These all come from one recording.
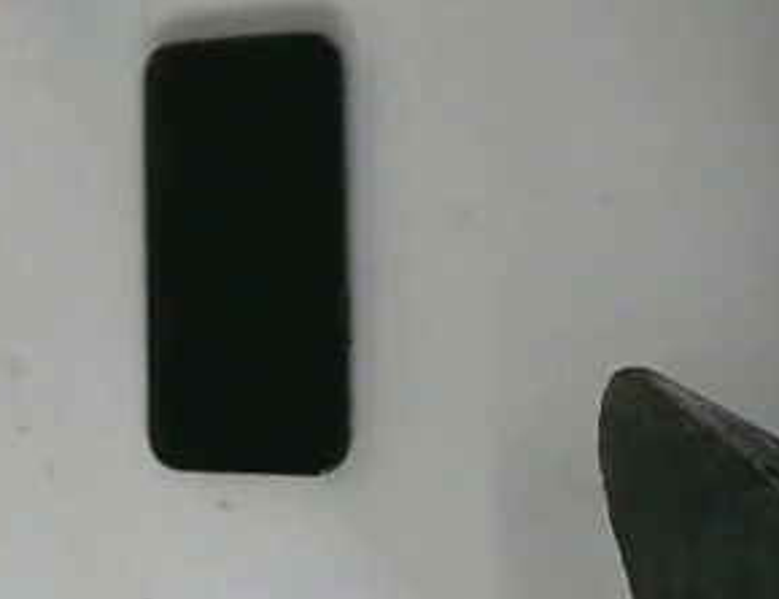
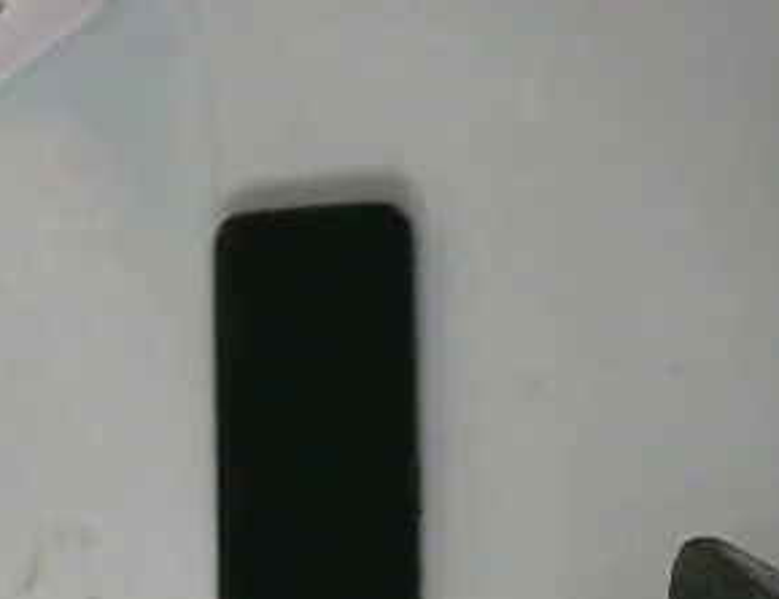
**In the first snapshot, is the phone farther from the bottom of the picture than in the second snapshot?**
Yes.

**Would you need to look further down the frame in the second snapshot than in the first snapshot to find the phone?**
Yes.

